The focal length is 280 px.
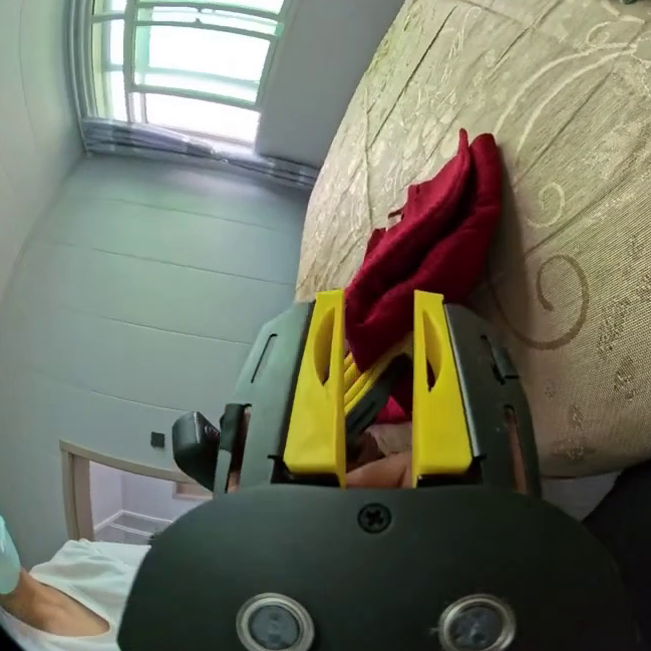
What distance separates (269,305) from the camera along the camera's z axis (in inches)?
88.90

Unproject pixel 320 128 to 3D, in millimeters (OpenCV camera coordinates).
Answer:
(-109, -1642, 2025)

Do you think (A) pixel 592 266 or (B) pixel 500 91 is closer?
(A) pixel 592 266

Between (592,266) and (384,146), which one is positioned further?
(384,146)

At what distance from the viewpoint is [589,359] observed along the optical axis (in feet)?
0.464

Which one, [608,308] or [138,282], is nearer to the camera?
[608,308]

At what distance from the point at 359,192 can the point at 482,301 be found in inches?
25.38

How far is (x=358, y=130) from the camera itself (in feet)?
3.137

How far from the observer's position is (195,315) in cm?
205.6

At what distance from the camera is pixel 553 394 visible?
17.1 centimetres

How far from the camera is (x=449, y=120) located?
0.364m

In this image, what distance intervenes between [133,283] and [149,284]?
0.141m

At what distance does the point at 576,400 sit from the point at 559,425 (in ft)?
0.090

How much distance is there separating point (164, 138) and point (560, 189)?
3.200 m

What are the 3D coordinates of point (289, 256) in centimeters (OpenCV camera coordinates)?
(-33.4, -61.1, 246.2)

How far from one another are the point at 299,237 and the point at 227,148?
3.807 ft

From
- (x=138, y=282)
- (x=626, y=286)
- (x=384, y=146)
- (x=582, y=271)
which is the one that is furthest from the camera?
(x=138, y=282)

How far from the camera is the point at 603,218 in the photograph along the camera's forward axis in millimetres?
133

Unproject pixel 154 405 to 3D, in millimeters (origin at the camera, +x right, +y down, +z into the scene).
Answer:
(-1209, 559, 1767)

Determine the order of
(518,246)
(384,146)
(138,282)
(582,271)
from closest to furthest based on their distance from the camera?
(582,271) < (518,246) < (384,146) < (138,282)

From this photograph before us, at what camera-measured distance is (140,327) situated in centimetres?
189.8

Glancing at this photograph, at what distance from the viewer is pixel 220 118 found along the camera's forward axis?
7.187 feet

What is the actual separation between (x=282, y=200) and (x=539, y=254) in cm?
277.8
